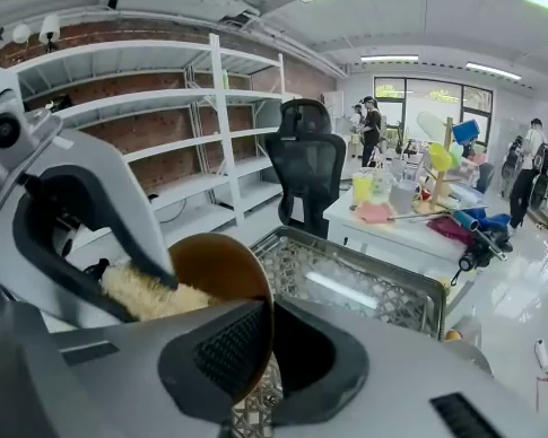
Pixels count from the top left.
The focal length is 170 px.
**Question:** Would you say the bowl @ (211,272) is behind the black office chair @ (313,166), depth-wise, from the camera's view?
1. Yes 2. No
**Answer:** 2.

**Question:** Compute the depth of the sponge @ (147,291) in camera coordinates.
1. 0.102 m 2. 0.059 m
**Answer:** 2.

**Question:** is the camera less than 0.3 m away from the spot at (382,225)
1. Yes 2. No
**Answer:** 2.

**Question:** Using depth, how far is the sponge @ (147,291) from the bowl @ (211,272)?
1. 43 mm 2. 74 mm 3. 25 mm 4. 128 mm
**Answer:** 2.

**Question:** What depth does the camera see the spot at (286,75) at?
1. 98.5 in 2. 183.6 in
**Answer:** 1.

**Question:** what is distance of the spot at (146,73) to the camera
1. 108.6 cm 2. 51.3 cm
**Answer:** 1.

